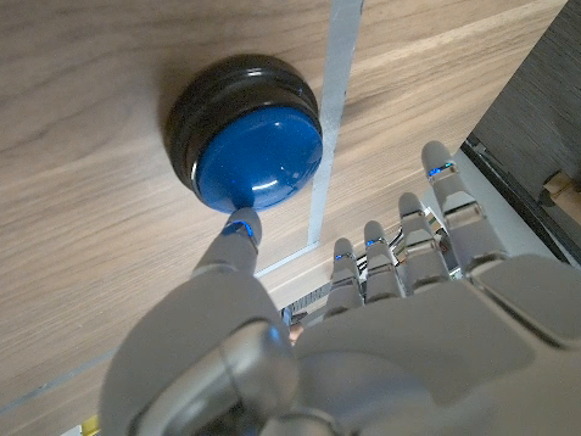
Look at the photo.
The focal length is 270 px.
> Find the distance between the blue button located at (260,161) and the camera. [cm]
13.3 cm
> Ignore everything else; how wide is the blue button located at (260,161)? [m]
0.066 m
